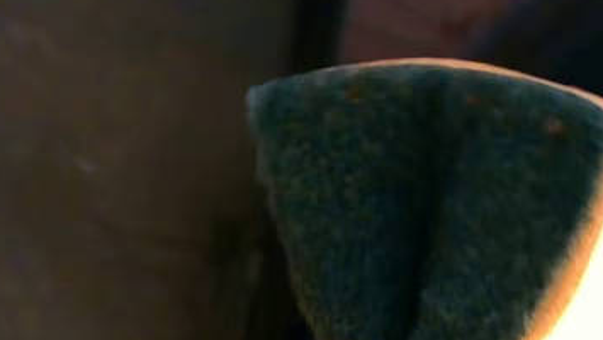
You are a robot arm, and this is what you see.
nearest pick (the spot at pixel column 325, row 189, the spot at pixel column 236, row 192)	The spot at pixel column 325, row 189
camera-to-spot at pixel column 357, row 165 distance	8.2 centimeters
the spot at pixel column 467, row 39 z-depth	13.9 centimeters
depth gap the spot at pixel column 517, row 5 vs the spot at pixel column 396, row 318	6.4 centimeters
measured depth of the spot at pixel column 400, row 225	8.0 centimeters
